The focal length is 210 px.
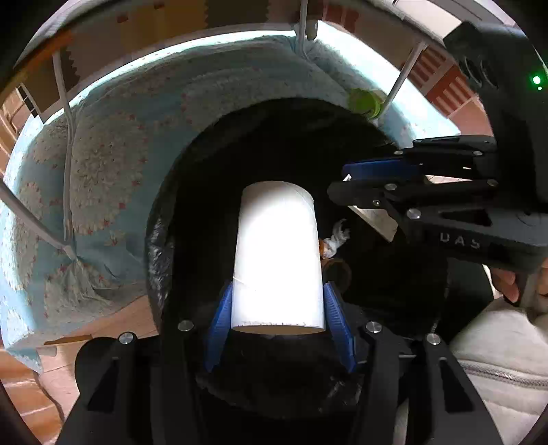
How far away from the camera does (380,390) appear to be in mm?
44

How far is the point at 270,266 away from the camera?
0.361ft

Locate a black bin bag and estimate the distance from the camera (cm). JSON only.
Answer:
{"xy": [192, 178], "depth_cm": 11.8}

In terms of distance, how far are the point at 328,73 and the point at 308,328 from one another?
60.5cm

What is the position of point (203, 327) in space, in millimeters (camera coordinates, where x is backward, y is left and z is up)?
(-76, 31, -38)

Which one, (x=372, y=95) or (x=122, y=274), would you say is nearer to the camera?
(x=122, y=274)

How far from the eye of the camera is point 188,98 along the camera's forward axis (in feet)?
0.989

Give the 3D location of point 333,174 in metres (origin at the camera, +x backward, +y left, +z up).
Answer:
(-0.213, -0.057, 0.064)

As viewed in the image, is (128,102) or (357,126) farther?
(128,102)

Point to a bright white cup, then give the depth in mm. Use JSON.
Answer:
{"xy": [277, 253], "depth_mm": 114}

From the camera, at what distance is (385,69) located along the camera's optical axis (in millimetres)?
506

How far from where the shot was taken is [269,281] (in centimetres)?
10.5

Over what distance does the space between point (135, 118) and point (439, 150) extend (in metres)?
0.438

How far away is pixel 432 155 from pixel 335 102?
0.357m

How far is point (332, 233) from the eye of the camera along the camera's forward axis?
0.944ft

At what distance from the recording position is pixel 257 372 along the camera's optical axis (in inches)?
4.42

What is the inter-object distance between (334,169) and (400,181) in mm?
110

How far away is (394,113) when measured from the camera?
435mm
